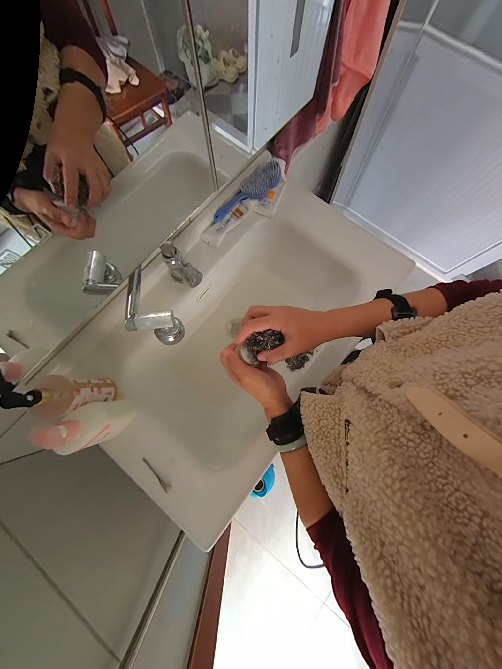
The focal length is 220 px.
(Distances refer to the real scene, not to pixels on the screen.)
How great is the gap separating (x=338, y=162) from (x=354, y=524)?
51.57 inches

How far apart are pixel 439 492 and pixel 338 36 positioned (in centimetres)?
81.5

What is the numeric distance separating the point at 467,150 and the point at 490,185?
8.41 inches

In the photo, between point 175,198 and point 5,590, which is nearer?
point 5,590

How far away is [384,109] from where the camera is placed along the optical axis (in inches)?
40.50

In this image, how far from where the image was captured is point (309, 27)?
3.414ft

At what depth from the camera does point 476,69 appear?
799 mm

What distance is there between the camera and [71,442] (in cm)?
35.1

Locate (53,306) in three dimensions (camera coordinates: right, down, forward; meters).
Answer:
(-0.487, -0.070, 0.543)

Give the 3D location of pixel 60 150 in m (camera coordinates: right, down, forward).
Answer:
(-0.327, -0.315, 0.377)

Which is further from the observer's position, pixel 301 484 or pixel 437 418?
pixel 301 484

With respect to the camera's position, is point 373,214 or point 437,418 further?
point 373,214

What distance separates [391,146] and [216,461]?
166.0 centimetres

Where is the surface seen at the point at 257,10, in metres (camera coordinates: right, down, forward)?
(0.033, -1.660, 1.127)

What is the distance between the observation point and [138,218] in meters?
0.664

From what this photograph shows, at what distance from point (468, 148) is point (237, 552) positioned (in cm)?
223.8

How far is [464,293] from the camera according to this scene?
12.04 inches

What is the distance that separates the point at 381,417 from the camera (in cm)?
23.2

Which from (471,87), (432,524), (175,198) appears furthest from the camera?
(471,87)

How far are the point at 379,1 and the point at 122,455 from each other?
1100 millimetres

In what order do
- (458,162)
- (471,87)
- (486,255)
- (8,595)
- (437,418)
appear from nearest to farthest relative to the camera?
(437,418), (8,595), (471,87), (458,162), (486,255)

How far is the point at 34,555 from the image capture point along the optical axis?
462mm

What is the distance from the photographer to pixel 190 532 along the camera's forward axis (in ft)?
1.408
